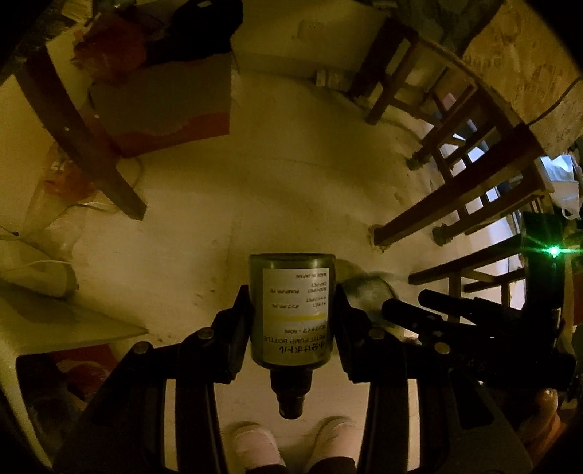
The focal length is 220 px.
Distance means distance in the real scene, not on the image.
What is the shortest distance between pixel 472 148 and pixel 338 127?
0.541 meters

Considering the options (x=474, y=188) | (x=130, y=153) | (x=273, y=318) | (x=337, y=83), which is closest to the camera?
(x=273, y=318)

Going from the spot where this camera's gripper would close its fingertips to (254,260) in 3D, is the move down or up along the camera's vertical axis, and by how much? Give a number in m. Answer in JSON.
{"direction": "up", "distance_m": 0.024}

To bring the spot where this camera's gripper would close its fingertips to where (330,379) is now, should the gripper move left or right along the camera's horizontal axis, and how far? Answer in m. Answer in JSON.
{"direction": "right", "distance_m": 0.095}

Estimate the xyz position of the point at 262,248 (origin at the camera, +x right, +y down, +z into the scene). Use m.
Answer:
(-0.069, 0.031, 0.532)

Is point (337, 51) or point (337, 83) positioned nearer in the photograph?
point (337, 51)

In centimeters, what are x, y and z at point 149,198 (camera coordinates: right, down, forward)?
(-38.0, -9.7, 50.8)

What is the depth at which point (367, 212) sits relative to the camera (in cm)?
63.2

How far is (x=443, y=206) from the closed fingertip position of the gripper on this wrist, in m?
0.382

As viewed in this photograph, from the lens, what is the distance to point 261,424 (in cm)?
38.3

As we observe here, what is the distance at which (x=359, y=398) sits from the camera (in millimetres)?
451

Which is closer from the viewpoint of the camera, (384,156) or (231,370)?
(231,370)

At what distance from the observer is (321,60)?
714 mm

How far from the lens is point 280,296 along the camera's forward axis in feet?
0.291

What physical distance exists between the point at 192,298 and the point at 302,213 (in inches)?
13.70

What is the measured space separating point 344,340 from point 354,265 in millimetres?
508

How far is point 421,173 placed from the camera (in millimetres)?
755

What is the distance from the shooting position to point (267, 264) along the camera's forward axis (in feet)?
0.300

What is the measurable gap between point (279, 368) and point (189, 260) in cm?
45.8

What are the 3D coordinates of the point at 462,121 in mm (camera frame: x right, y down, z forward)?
(522, -345, 465)

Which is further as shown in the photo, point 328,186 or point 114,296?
point 328,186

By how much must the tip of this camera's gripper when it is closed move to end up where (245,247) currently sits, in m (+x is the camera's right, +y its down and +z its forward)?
(-0.109, -0.007, 0.394)

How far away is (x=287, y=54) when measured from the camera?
0.688 meters

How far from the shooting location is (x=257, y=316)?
93mm

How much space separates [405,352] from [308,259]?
0.183 ft

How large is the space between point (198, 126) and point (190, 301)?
1.540ft

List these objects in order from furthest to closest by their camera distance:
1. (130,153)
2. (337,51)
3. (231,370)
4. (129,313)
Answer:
(337,51), (130,153), (129,313), (231,370)
